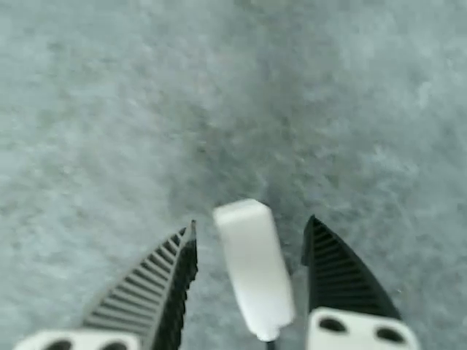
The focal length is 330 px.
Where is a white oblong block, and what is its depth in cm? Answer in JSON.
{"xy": [255, 270], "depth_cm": 12.8}
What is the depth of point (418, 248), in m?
0.150
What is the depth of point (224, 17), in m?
0.159
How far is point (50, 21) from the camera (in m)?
0.166
